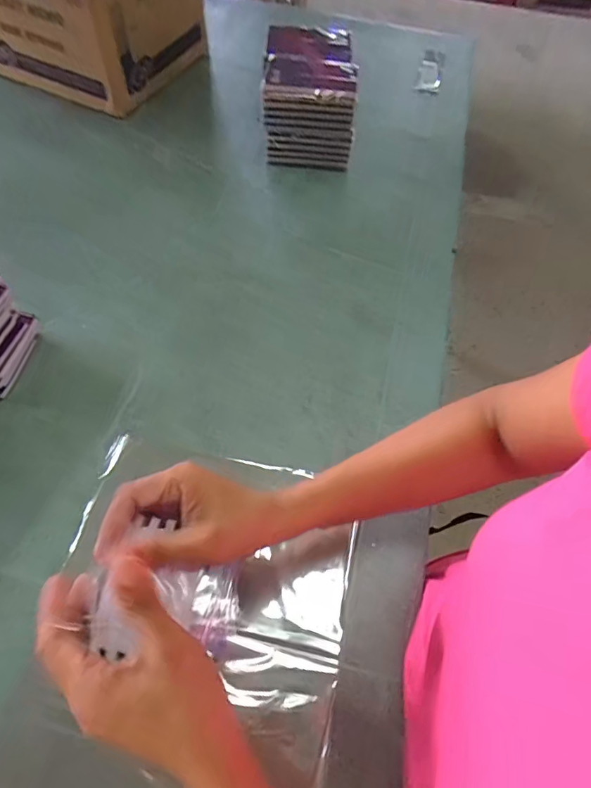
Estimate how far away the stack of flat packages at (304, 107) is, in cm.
69.5
